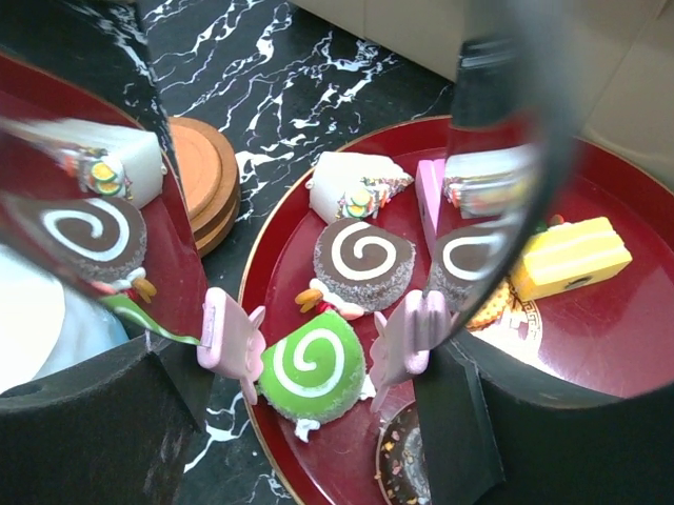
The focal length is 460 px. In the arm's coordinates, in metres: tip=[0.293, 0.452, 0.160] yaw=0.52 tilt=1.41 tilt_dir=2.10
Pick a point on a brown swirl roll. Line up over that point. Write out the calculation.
Brown swirl roll: pixel (363, 258)
Going straight down, the gripper lands at: (332, 390)
Gap right in the picture ≈ 0.020 m
Gap up in the picture ≈ 0.076 m
Picture right, in the arm's axes = (cos(yaw), sin(yaw)) = (cos(0.52), sin(0.52)) = (0.868, 0.497)
Picture up, in the arm's axes = (-sin(yaw), cos(yaw)) = (-0.497, 0.868)
Move = gap right × picture right + gap up × picture up = 0.020 × (0.868, 0.497) + 0.076 × (-0.497, 0.868) = (-0.020, 0.076) m
Target = tip + move = (0.293, 0.452) + (-0.020, 0.076) = (0.273, 0.528) m
Length of the move = √((-0.020)² + 0.076²) = 0.079 m
Lined up before moving (within 0.02 m)? 0.079 ≥ 0.02, so no
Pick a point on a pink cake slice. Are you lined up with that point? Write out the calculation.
Pink cake slice: pixel (432, 167)
Going straight down, the gripper lands at: (332, 390)
Gap right in the picture ≈ 0.068 m
Gap up in the picture ≈ 0.148 m
Picture right, in the arm's axes = (cos(yaw), sin(yaw)) = (cos(0.52), sin(0.52)) = (0.868, 0.497)
Picture up, in the arm's axes = (-sin(yaw), cos(yaw)) = (-0.497, 0.868)
Move = gap right × picture right + gap up × picture up = 0.068 × (0.868, 0.497) + 0.148 × (-0.497, 0.868) = (-0.015, 0.162) m
Target = tip + move = (0.293, 0.452) + (-0.015, 0.162) = (0.278, 0.614) m
Length of the move = √((-0.015)² + 0.162²) = 0.163 m
Lined up (within 0.02 m)? 0.163 ≥ 0.02, so no
